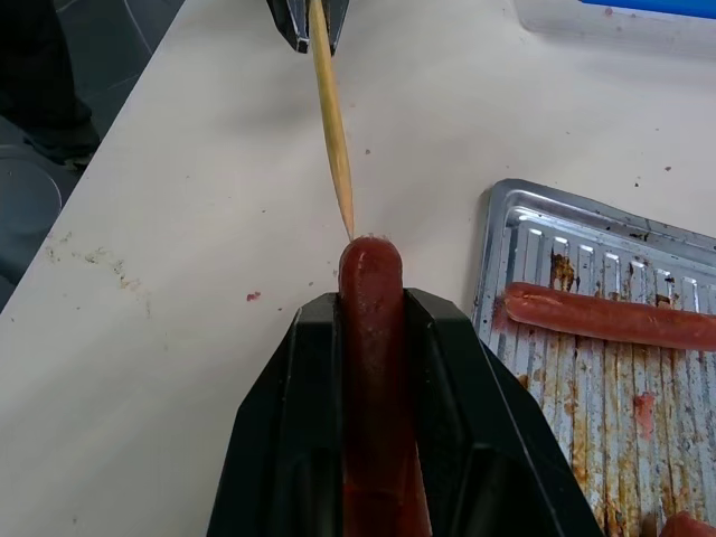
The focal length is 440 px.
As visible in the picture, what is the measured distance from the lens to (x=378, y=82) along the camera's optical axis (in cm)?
23.9

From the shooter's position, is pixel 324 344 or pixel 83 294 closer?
pixel 324 344

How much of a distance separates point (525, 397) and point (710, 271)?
0.651ft

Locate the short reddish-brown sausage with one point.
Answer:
(371, 335)

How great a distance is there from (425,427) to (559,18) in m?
0.293

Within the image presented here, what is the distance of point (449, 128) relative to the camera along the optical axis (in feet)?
0.758

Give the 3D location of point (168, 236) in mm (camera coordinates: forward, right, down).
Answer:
(186, -77, -13)

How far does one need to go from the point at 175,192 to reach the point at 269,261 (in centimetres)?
5.4

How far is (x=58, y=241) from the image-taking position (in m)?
0.175

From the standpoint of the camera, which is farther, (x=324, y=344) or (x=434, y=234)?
(x=434, y=234)

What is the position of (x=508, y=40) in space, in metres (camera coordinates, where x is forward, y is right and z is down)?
(0.272, 0.098, -0.142)

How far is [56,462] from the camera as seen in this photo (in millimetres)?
144

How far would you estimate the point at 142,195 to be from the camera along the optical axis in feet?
0.631

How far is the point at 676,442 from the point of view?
0.165 m

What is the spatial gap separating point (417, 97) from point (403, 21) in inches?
2.48

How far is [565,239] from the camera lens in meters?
0.201

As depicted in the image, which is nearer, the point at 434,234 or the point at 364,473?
the point at 364,473

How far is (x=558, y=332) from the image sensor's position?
181mm
